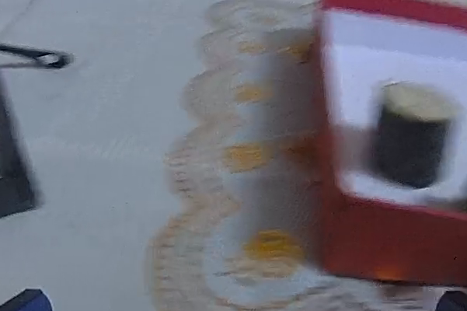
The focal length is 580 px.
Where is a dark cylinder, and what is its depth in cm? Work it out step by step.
Pixel: (413, 145)
Opposite edges: (373, 125), (446, 144)
Apparent size = √((446 − 373)² + (144 − 125)²) = 75 px
Actual size ≈ 2.9 cm
Distance from the camera = focal length × actual size ÷ apparent size = 580 × 2.9 ÷ 75 = 22.4 cm
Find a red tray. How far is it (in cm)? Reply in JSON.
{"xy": [443, 243], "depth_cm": 16.7}
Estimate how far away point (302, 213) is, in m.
0.206
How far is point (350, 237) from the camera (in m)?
0.171
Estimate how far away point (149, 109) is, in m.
0.255
